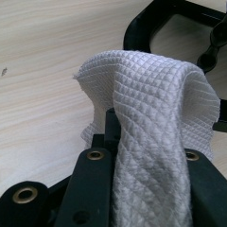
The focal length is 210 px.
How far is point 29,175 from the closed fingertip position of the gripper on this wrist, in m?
0.14

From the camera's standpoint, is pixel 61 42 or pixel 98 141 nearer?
pixel 98 141

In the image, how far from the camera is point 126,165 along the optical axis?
0.07m

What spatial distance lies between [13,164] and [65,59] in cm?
16.0

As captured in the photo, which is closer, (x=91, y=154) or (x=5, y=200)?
(x=5, y=200)

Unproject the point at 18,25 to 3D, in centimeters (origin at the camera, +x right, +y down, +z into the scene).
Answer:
(-15.8, -14.8, 33.9)

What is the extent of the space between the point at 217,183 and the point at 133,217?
2.9cm

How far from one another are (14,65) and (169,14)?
0.875 feet

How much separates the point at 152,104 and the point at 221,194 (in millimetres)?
36

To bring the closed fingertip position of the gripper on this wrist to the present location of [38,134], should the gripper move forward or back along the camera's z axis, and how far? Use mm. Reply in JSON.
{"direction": "forward", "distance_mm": 114}

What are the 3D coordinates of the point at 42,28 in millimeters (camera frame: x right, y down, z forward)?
(-115, -139, 335)

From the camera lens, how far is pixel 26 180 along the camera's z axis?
200mm

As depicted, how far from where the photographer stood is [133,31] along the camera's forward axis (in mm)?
312

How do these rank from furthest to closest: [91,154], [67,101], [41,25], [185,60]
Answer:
[41,25], [185,60], [67,101], [91,154]

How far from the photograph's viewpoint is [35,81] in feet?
0.89

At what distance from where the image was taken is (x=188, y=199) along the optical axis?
63 mm

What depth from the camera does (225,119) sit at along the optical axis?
0.728 ft

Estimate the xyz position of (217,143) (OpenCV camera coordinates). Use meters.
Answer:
(0.117, 0.033, 0.229)

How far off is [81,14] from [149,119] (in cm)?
34.3

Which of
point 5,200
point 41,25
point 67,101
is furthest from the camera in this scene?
point 41,25

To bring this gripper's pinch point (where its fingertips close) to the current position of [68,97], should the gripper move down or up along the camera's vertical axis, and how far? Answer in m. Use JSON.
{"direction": "up", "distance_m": 0.027}

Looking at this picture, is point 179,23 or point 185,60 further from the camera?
point 179,23

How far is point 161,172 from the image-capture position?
0.219 ft

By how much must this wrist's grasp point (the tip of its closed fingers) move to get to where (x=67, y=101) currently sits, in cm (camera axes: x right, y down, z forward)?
(-6.6, -2.2, 14.0)

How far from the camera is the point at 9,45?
12.16 inches

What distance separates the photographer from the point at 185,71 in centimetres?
8.5

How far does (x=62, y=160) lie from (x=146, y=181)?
0.16 m
